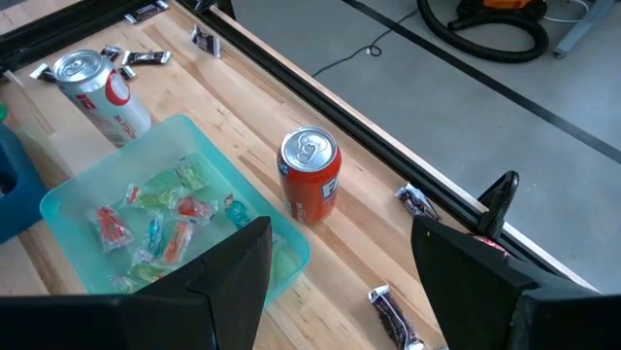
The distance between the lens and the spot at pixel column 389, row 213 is 407 mm.
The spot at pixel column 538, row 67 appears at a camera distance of 1740 mm.
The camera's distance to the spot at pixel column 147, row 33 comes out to 576 mm.
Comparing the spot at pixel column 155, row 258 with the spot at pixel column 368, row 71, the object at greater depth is the spot at pixel column 368, row 71.
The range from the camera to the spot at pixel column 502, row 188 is 381 mm.
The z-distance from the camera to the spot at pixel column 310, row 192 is 320 mm.
